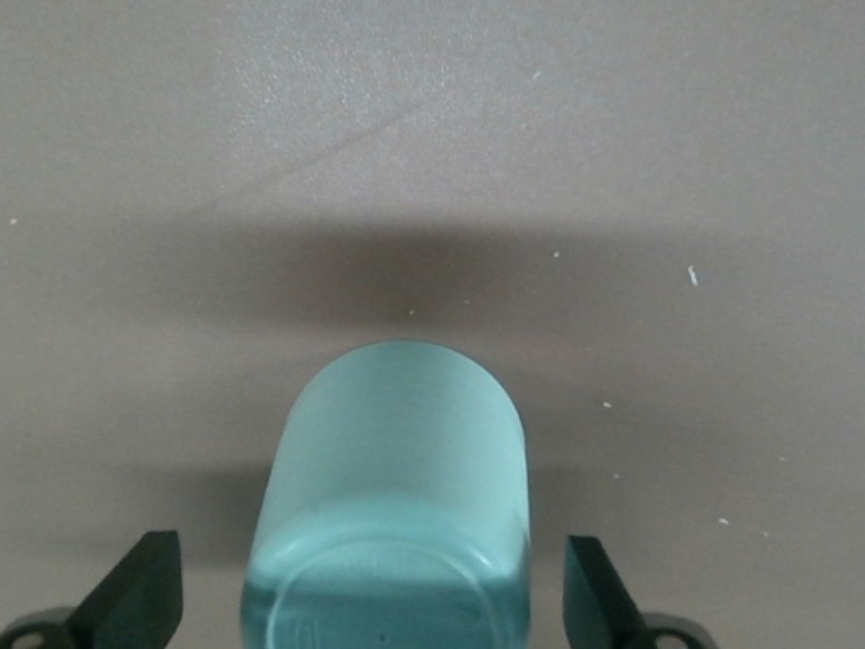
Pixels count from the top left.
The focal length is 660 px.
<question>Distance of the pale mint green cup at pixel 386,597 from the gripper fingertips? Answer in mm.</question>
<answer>46 millimeters</answer>
